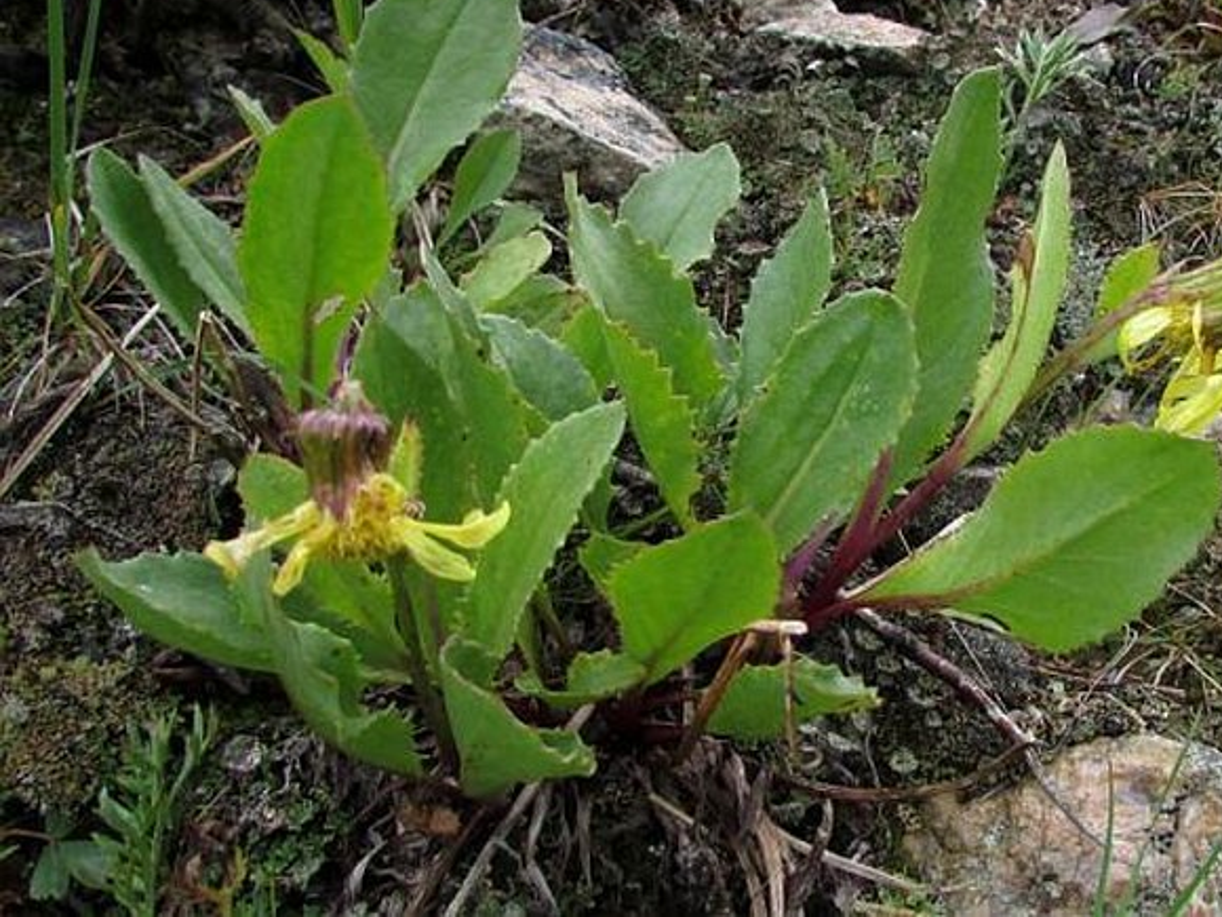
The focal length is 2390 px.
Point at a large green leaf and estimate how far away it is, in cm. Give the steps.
Pixel: (949, 264)
Edges: (907, 479), (982, 70)
Apparent size = sqrt((982 - 907)**2 + (479 - 70)**2) = 416 px
Real size ~ 8.9 cm
Distance = focal length * real size / apparent size = 2390 * 8.9 / 416 = 51.1 cm
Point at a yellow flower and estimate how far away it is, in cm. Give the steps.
Pixel: (363, 536)
Edges: (207, 544), (504, 525)
Apparent size = sqrt((504 - 207)**2 + (544 - 525)**2) = 298 px
Real size ~ 5.1 cm
Distance = focal length * real size / apparent size = 2390 * 5.1 / 298 = 40.9 cm
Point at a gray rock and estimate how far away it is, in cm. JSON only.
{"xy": [805, 3], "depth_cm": 76.9}
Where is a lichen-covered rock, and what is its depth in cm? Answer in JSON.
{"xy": [1142, 837], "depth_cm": 50.9}
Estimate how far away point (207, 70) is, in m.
0.673
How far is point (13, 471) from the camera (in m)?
0.542
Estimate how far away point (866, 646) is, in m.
0.548
